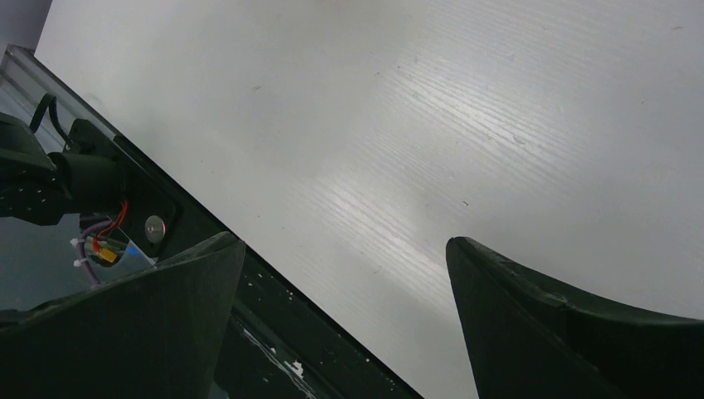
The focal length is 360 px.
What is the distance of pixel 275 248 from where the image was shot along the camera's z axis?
0.330 metres

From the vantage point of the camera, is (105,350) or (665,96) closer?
(105,350)

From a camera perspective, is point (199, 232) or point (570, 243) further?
point (199, 232)

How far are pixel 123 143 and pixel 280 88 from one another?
21.7 cm

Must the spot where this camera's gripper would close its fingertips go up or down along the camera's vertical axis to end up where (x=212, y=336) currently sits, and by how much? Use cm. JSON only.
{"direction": "down", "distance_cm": 2.8}

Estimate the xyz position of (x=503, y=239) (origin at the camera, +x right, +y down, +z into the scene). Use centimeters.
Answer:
(11.0, 3.0, 25.4)

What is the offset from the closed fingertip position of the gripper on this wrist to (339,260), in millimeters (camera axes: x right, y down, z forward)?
(-5, 35, 155)

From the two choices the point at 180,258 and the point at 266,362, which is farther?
the point at 266,362

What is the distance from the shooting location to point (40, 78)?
0.471 m

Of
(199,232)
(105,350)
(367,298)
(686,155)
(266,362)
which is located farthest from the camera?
(199,232)

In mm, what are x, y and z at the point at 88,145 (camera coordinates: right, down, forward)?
(-308, -62, 419)

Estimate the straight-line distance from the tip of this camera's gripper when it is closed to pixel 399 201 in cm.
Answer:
14.2

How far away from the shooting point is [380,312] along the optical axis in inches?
11.45

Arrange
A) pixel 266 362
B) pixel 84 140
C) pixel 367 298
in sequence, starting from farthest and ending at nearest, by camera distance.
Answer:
1. pixel 84 140
2. pixel 266 362
3. pixel 367 298

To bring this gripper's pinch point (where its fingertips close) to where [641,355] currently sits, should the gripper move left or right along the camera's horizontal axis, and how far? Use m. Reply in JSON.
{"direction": "right", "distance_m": 0.045}

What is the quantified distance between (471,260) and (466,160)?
0.157 m

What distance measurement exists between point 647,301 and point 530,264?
0.068 metres

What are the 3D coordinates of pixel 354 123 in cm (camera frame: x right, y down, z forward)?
(0.5, -6.2, 29.8)

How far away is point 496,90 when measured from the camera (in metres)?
0.255

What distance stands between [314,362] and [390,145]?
20.0 centimetres

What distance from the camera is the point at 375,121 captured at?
29.1cm

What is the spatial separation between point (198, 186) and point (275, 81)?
133 millimetres

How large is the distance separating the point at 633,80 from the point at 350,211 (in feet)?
0.696

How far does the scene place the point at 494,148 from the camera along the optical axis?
0.256m

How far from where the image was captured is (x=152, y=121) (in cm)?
39.2

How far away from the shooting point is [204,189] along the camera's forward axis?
1.192ft

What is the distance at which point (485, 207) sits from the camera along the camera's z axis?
259 millimetres
